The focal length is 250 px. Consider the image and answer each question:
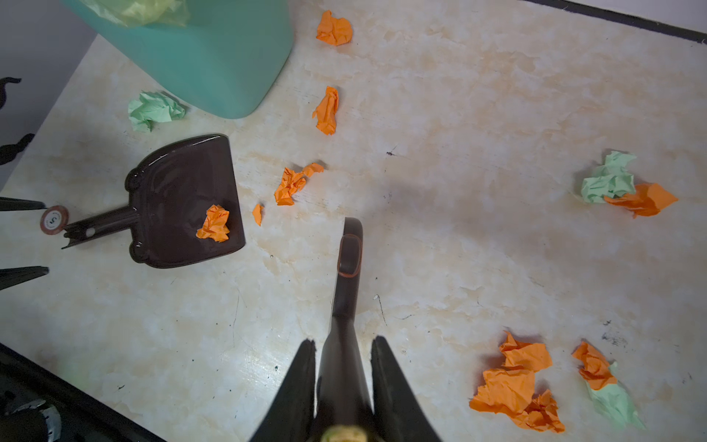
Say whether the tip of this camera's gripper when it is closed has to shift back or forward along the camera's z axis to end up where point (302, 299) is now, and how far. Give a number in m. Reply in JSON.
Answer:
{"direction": "forward", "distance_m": 0.220}

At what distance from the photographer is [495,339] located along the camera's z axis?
290 mm

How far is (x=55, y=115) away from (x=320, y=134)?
436 millimetres

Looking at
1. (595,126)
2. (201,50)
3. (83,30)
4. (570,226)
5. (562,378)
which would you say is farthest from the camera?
(83,30)

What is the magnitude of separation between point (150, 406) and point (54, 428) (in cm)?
10.3

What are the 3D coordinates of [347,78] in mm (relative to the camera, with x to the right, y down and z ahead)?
(6, -185, 374)

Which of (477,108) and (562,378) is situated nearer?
(562,378)

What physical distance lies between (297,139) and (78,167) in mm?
340

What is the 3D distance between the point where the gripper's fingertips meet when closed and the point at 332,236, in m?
0.235

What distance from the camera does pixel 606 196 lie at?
30.0 centimetres

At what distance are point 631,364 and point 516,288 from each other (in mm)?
134

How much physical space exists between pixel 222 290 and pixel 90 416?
20.7cm

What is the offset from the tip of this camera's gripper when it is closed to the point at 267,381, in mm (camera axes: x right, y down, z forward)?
(-90, 143, 204)

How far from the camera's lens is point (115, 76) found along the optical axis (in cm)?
40.7

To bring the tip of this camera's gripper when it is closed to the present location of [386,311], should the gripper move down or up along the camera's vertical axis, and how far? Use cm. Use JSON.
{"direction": "down", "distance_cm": 6.6}

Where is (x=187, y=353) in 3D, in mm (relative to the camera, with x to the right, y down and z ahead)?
(-195, 168, 311)

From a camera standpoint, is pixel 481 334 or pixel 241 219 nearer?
pixel 481 334

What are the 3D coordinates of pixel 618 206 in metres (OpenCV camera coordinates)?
(0.345, -0.003, 0.310)

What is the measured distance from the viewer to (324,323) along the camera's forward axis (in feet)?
1.008

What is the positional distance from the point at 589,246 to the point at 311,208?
0.349 meters

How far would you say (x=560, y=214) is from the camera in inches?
12.32

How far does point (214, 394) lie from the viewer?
300 mm

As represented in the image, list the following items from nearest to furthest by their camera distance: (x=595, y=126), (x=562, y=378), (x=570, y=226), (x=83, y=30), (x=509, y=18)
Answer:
(x=562, y=378) < (x=570, y=226) < (x=595, y=126) < (x=509, y=18) < (x=83, y=30)

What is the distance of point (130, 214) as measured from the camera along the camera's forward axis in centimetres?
35.0

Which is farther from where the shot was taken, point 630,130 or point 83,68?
point 83,68

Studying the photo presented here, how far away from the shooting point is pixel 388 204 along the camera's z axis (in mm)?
331

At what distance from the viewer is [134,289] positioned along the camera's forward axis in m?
0.333
